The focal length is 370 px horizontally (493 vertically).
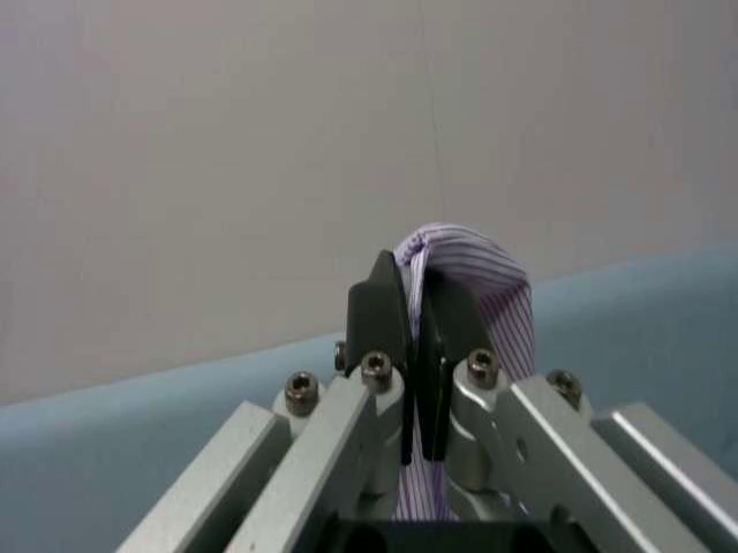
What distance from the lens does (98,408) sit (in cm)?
65.7

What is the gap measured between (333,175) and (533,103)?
1.213 feet

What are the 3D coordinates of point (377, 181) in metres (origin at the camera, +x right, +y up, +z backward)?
(0.021, 0.130, -0.667)

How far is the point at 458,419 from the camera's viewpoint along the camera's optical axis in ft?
0.323

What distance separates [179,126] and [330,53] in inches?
11.26

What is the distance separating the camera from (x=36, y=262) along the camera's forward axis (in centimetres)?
67.0

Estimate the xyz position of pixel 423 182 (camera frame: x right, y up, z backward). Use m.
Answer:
(0.103, 0.128, -0.668)

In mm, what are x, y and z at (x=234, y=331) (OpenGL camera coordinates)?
(-237, -71, -673)

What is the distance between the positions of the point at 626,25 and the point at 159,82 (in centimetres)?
83.5

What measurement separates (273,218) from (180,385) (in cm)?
27.6

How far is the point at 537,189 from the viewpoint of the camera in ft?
2.197

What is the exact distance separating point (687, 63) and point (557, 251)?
339 millimetres

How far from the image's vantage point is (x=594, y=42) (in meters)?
0.661

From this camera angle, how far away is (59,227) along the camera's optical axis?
668mm

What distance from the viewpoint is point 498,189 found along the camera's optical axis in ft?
2.198

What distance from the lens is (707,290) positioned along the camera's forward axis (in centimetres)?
63.7

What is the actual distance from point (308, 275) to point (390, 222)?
163 millimetres

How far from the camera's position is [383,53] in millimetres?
661
